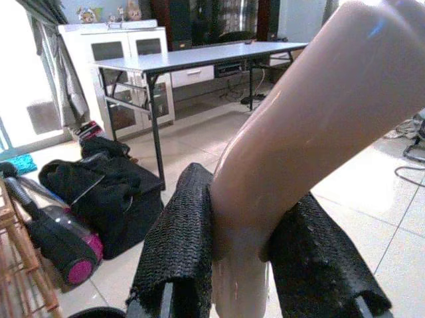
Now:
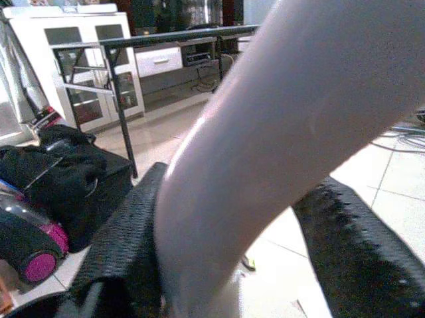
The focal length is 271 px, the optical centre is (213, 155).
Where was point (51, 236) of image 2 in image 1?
[90, 245]
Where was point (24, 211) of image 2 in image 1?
[70, 222]
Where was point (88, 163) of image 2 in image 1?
[125, 182]
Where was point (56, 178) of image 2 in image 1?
[98, 195]
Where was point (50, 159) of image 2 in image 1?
[94, 177]
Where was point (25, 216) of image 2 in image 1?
[71, 227]
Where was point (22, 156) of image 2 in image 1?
[70, 172]
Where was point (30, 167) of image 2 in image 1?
[77, 183]
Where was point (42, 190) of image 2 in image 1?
[85, 205]
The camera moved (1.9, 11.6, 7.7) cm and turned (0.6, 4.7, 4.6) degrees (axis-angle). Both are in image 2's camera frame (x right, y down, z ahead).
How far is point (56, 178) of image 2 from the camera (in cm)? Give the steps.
Same point in image 1: (98, 195)
Lens distortion: small
Corrected for the turn = (98, 195) rotated by (-0.6, -4.7, -4.6) degrees = (74, 210)
Shift in y = 210 - 178 = 32 px
Pixels from centre = 210 - 155 = 55 px
Depth = (focal length * move down - pixels from centre * move ahead) / shift = (271 * 11.6 - 55 * 7.7) / 32 = (3143.6 - 423.5) / 32 = 2720.1 / 32 = 85.0 cm
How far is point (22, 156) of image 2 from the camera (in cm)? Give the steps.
Same point in image 1: (70, 172)
Lens distortion: small
Corrected for the turn = (70, 172) rotated by (-0.6, -4.7, -4.6) degrees = (42, 189)
Shift in y = 189 - 156 = 33 px
Pixels from centre = 189 - 155 = 34 px
Depth = (focal length * move down - pixels from centre * move ahead) / shift = (271 * 11.6 - 34 * 7.7) / 33 = (3143.6 - 261.8) / 33 = 2881.8 / 33 = 87.3 cm
